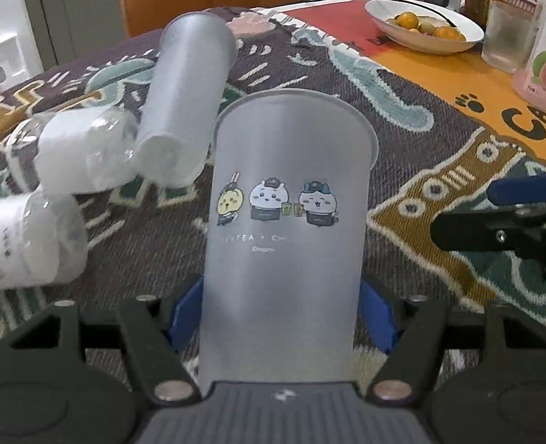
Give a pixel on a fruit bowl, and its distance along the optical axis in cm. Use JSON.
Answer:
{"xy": [425, 24], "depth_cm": 50.3}

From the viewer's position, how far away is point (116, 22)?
1422 millimetres

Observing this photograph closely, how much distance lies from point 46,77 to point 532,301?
0.602 m

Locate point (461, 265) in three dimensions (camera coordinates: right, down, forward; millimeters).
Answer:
(128, 31, 231)

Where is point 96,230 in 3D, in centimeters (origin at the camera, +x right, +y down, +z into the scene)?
(-13.1, 0.8, 25.6)

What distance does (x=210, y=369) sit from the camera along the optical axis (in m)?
0.122

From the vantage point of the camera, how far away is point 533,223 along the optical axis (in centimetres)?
11.5

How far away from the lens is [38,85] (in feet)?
1.354

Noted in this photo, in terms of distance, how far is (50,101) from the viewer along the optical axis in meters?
0.366

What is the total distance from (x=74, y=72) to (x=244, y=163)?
43.0cm

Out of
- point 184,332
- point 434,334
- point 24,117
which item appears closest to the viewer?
point 434,334

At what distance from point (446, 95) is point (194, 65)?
0.299m

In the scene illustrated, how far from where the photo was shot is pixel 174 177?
10.83 inches

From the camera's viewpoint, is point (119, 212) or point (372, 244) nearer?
point (372, 244)

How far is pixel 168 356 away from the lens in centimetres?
7.3

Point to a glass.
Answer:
[508, 42]

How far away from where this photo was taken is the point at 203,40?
0.314m

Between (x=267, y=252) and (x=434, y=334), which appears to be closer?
(x=434, y=334)

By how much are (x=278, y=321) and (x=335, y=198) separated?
4.8 centimetres
